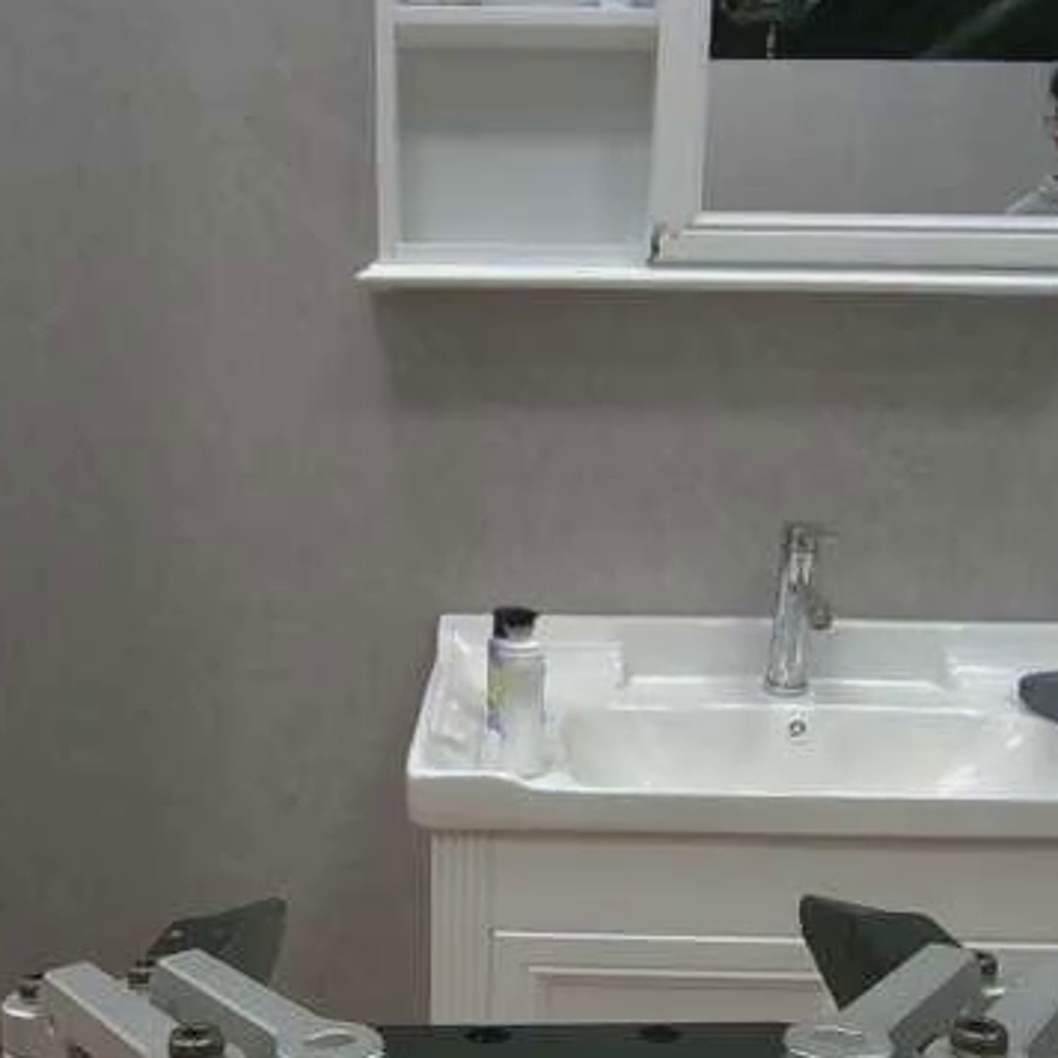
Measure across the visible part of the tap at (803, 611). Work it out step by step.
Physical span: about 19.6 cm
Edge pixels: (792, 698), (815, 524)
Span in the image = sqrt((815 - 792)^2 + (698 - 524)^2) = 176 px
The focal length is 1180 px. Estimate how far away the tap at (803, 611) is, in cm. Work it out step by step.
Depth = focal length * physical span / span in the image = 1180 * 19.6 / 176 = 131.4 cm
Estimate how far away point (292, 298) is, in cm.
129.4
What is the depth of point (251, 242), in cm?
128.1
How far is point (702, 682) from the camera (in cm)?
134.5
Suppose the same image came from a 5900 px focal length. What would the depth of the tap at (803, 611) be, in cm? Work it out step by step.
Depth = focal length * physical span / span in the image = 5900 * 19.6 / 176 = 657.0 cm
